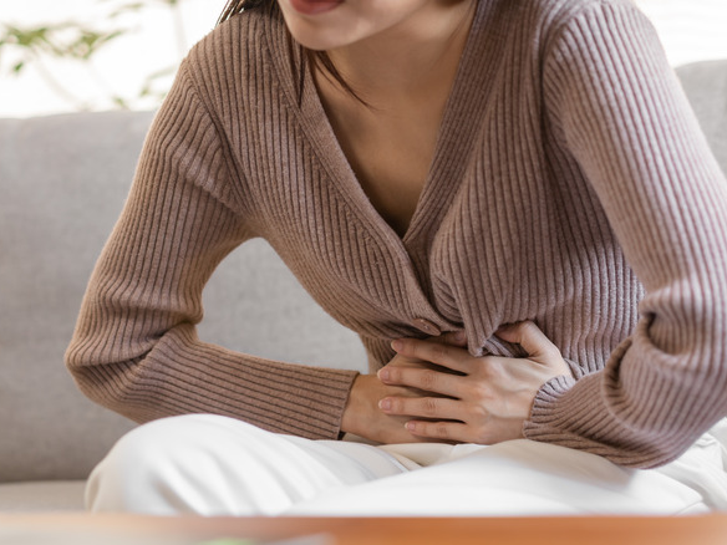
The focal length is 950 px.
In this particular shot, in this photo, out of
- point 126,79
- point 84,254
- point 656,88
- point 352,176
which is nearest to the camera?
point 656,88

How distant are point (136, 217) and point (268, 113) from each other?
19 centimetres

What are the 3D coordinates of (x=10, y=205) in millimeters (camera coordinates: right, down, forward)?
(-621, -117, 1658)

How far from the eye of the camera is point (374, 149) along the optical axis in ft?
3.36

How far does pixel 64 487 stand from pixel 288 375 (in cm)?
66

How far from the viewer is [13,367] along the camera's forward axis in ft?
5.36

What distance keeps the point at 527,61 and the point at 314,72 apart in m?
0.25

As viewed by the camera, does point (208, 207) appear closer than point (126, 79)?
Yes

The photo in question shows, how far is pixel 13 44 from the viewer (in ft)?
7.40

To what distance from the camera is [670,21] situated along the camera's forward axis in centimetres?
206

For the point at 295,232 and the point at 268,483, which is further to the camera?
the point at 295,232

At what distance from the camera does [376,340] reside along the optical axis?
1.12m

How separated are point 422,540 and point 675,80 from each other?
0.55 m

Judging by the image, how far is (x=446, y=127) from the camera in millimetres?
945

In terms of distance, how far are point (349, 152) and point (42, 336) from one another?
2.75 ft

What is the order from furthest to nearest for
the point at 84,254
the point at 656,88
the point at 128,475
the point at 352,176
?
the point at 84,254 → the point at 352,176 → the point at 656,88 → the point at 128,475

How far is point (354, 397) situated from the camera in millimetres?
1058

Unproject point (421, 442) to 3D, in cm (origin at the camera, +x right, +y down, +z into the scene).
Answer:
(6, 18, 101)

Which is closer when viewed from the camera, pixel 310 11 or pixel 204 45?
pixel 310 11

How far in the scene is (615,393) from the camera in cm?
81

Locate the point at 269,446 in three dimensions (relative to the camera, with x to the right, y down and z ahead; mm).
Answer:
(-73, 135, 735)

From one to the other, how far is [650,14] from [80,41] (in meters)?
1.27

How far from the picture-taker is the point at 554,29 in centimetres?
85
